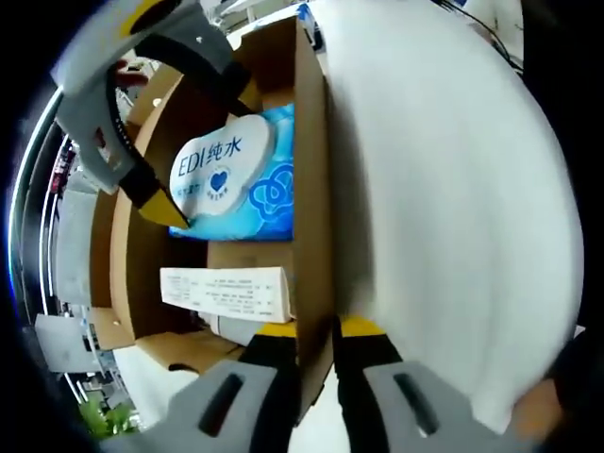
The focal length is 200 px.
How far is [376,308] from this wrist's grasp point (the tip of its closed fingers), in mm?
52

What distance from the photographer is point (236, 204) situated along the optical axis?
4.69 inches

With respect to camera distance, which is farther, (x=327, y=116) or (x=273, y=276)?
(x=327, y=116)

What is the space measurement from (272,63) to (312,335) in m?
0.253

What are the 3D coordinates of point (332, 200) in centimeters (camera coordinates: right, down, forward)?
(1.6, -2.4, 16.0)

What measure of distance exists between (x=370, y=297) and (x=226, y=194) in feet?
0.412

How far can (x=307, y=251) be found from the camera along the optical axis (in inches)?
3.57

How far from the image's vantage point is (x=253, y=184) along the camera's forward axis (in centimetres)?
12.1

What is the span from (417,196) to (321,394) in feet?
0.626

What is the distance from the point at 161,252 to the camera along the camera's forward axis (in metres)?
0.157

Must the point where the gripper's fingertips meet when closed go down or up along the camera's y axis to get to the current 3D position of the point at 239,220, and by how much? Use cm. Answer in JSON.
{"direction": "up", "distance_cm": 5.6}

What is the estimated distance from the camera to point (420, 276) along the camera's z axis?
13.1 centimetres

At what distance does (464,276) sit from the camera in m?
0.119

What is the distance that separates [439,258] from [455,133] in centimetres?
11.8

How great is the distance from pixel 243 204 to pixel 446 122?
0.195 m

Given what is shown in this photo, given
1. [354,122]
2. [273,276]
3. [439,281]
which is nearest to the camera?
[273,276]

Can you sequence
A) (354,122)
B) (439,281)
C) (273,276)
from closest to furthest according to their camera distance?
(273,276) < (439,281) < (354,122)

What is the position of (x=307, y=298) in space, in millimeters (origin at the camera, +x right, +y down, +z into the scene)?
(-3, 31, 86)

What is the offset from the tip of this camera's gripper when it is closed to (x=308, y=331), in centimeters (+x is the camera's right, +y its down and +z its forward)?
(0.0, -0.3, -4.1)

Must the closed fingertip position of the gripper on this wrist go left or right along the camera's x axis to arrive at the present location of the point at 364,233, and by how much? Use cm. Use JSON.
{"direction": "right", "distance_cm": 4.2}

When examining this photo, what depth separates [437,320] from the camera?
0.120 m

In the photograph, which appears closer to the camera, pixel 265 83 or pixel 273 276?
pixel 273 276

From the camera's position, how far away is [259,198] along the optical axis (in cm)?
11.9

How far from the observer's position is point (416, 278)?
0.132 meters

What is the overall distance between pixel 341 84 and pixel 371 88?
0.114ft

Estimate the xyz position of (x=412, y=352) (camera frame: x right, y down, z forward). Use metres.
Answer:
(0.079, 0.097, 0.121)

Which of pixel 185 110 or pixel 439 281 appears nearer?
pixel 439 281
